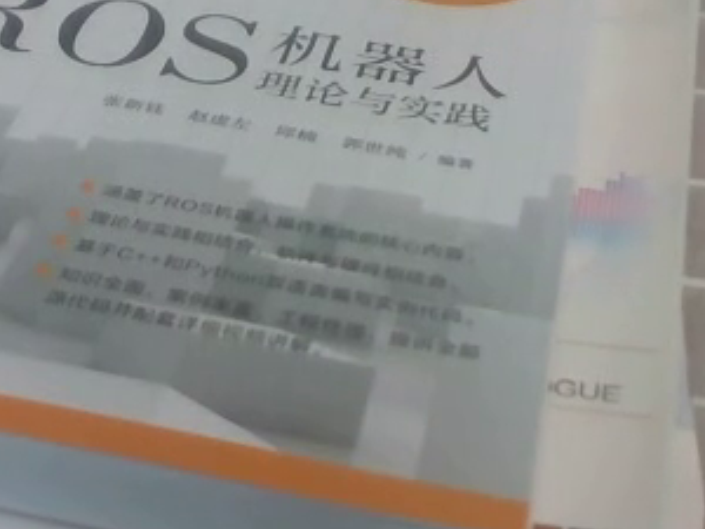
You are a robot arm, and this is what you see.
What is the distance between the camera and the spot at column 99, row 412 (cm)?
24 cm

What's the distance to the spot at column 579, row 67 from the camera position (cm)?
33 cm

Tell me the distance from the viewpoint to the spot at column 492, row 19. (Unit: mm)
338 mm

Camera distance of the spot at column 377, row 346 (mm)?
253 mm

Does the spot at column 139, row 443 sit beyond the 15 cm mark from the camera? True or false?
True

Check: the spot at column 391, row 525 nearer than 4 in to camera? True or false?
False

